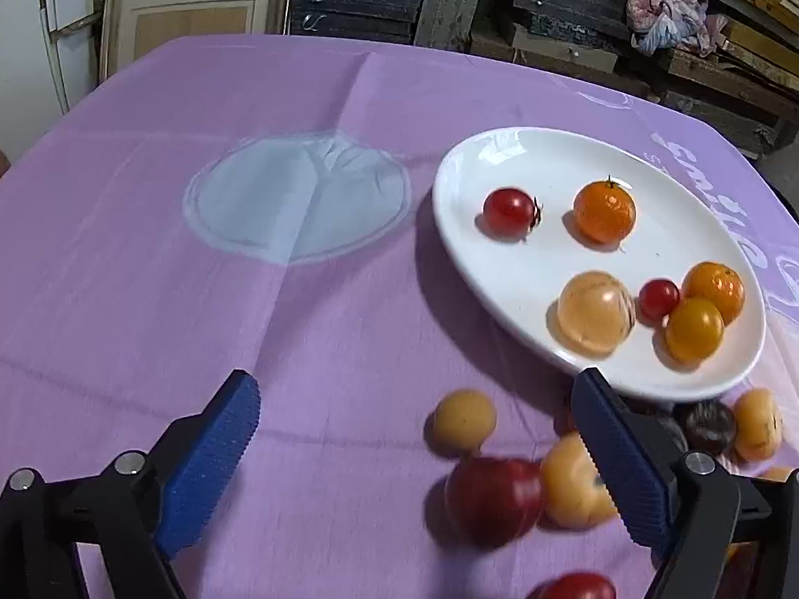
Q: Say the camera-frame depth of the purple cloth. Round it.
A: about 8 inches
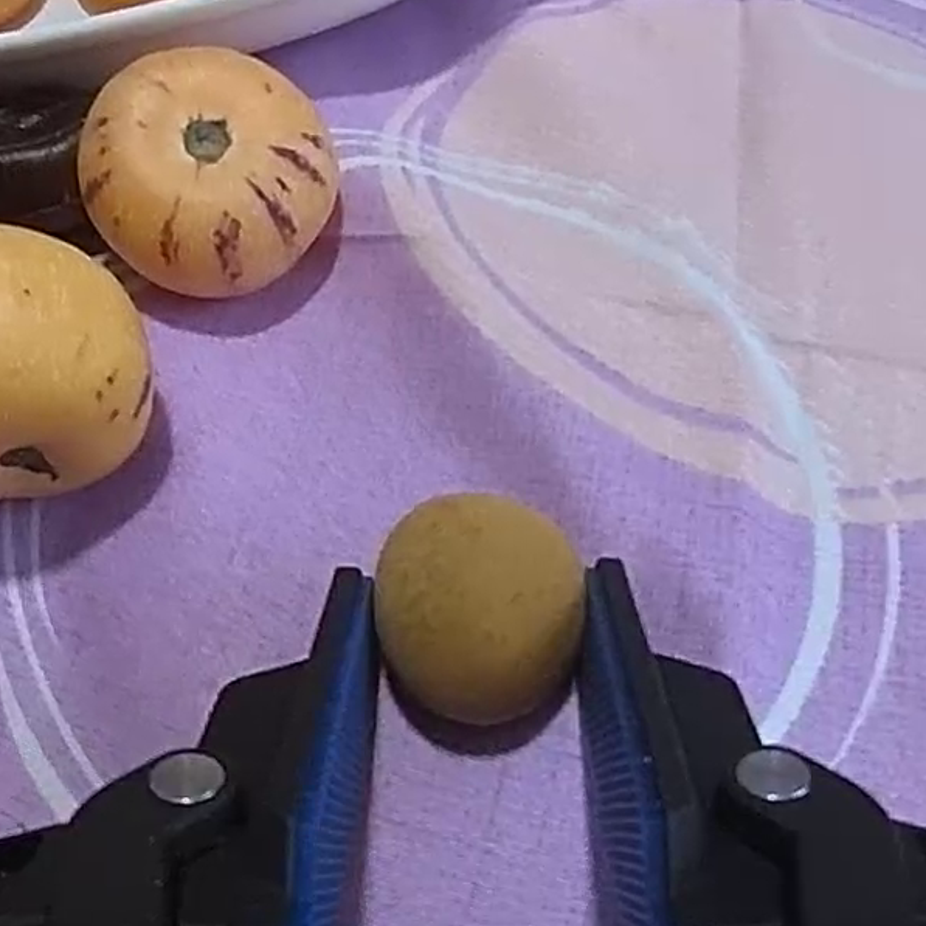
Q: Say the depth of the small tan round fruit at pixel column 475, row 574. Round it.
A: about 4 inches
